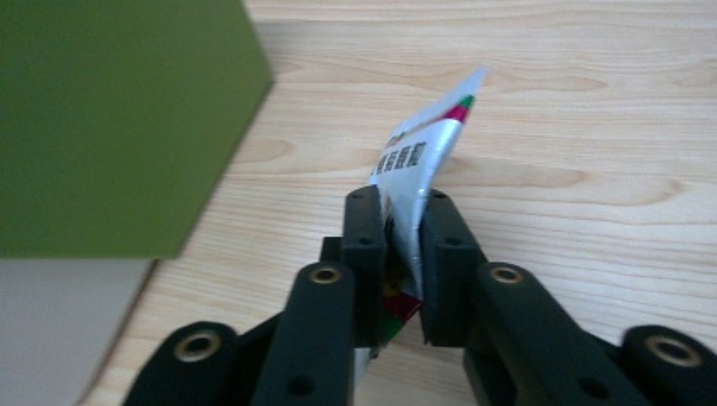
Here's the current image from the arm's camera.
Q: hey which is further back, the green lid at <110, 127> or the spot at pixel <640, 19>
A: the spot at pixel <640, 19>
Q: I want to know how far the spot at pixel <276, 288> is from the green lid at <110, 127>.
A: 8 centimeters
Q: I wonder if the spot at pixel <472, 17> is further away from the camera than the spot at pixel <53, 129>.
A: yes
Q: Camera-wise, the spot at pixel <695, 219> or the spot at pixel <531, 95>, which is closer?
A: the spot at pixel <695, 219>
Q: At what distance from the camera does the spot at pixel <379, 389> appear?
A: 12 centimeters
Q: what is distance between the spot at pixel <379, 389> and the spot at pixel <53, 129>
A: 13 centimeters
Q: Tell me the distance between the spot at pixel <640, 19> and the spot at pixel <695, 219>.
A: 13 centimeters
Q: How much distance separates the camera from the spot at pixel <276, 288>?
A: 15 centimeters
